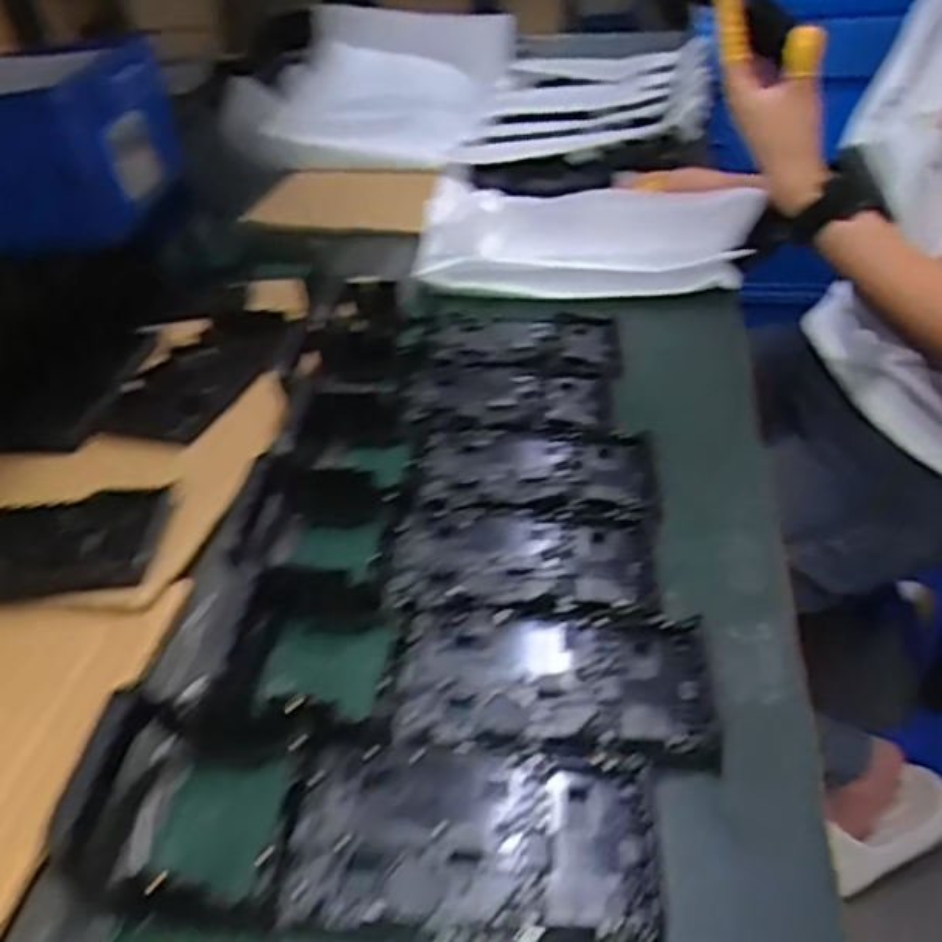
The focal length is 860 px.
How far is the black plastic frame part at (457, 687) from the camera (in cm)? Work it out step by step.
Endpoints: (266, 654), (713, 693)
Actual size ≈ 19.8 cm
Apparent size = √((713 - 266)² + (693 - 654)²) = 449 px
Distance = focal length · actual size / apparent size = 860 · 19.8 / 449 = 37.9 cm
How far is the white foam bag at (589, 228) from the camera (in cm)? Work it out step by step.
Endpoints: (420, 234), (737, 249)
Actual size ≈ 25.0 cm
Apparent size = √((737 - 420)² + (249 - 234)²) = 317 px
Distance = focal length · actual size / apparent size = 860 · 25.0 / 317 = 67.8 cm
